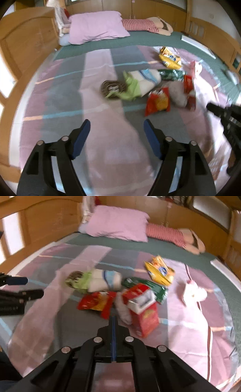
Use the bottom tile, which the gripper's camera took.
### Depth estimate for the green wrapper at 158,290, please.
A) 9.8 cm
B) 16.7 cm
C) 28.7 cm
C)

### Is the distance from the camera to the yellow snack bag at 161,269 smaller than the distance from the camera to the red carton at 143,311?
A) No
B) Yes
A)

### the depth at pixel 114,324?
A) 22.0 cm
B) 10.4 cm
B)

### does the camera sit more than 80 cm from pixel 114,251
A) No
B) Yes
A)

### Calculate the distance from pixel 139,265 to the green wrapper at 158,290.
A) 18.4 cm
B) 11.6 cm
A)

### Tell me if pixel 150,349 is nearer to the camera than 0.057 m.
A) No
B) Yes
A)

